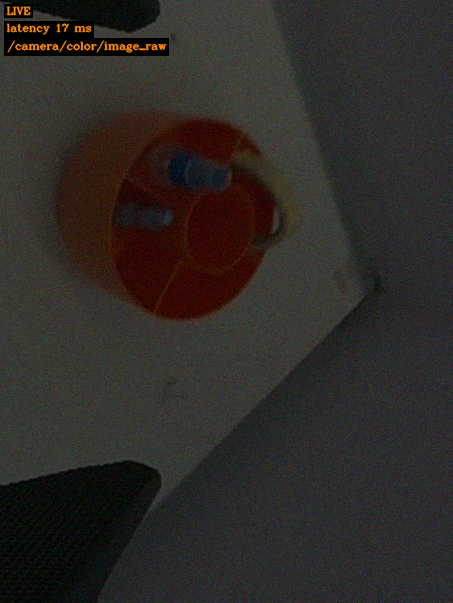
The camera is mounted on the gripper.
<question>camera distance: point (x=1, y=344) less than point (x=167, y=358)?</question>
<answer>Yes.</answer>
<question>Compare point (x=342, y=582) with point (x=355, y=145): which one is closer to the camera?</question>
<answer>point (x=342, y=582)</answer>
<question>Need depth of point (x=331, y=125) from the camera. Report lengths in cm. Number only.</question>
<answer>71.8</answer>
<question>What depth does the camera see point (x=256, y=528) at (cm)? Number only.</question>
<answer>68.8</answer>
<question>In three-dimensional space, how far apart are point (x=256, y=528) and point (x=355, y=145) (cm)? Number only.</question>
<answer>38.3</answer>
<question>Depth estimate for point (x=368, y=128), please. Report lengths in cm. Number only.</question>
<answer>69.0</answer>
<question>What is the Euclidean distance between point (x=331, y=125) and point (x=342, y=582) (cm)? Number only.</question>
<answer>42.5</answer>
